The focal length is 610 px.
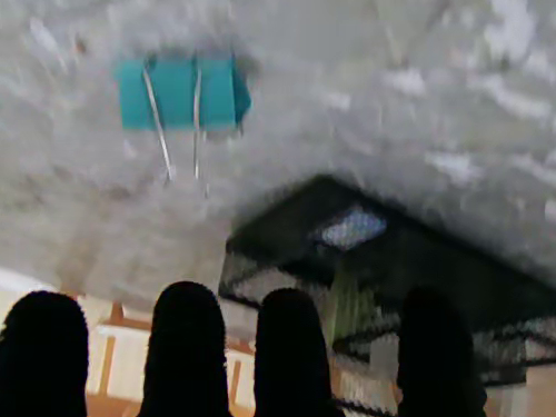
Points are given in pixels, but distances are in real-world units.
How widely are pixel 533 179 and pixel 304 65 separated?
122 mm

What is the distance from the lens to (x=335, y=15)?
21.0cm

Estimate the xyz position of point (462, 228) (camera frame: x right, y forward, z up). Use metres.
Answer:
(0.101, 0.325, -0.011)

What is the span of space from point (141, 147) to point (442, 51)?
16.0 centimetres

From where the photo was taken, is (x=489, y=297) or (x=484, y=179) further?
(x=489, y=297)

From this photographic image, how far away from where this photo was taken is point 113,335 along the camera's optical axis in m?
0.55

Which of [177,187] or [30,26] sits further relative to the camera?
[177,187]

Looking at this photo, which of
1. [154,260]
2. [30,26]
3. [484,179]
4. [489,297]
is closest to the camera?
[30,26]

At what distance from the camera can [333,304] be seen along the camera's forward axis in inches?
13.60

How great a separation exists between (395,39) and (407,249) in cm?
14.8

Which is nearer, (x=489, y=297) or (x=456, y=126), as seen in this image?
(x=456, y=126)

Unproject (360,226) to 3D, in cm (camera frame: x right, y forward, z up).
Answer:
(4.4, 31.8, -1.0)

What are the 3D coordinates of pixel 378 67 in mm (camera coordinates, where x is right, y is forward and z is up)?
(39, 228, 53)

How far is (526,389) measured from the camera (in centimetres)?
59.9

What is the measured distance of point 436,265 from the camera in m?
0.34

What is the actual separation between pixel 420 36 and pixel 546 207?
0.431 feet

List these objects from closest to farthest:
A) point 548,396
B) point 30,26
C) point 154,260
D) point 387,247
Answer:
point 30,26, point 387,247, point 154,260, point 548,396

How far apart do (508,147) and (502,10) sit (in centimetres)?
7.8

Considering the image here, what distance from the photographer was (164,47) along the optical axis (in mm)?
240

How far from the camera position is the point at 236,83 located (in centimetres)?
23.8

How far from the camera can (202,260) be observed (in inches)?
16.95

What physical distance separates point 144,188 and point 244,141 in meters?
0.09

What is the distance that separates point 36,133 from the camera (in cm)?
31.6
